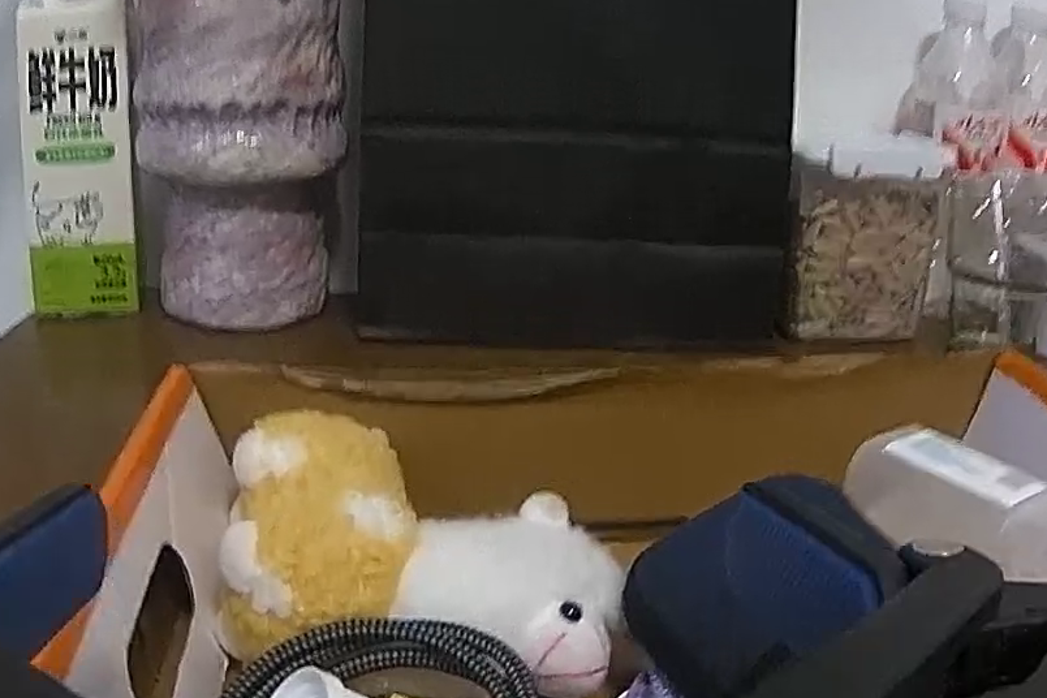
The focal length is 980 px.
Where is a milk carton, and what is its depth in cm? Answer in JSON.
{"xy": [74, 22], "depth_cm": 58.0}
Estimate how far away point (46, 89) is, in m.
0.585
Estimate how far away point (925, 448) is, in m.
0.286
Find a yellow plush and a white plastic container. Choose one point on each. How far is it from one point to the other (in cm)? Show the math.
Yellow plush: pixel (321, 539), depth: about 26.0 cm
White plastic container: pixel (921, 486), depth: about 27.1 cm
Gap in the image plane: about 18.5 cm
Depth gap = 27.1 - 26.0 = 1.1 cm
Straight-line distance = sqrt(gap in the image plane^2 + depth gap^2) = sqrt(18.5^2 + 1.1^2) = 18.5 cm
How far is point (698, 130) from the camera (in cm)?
55.0
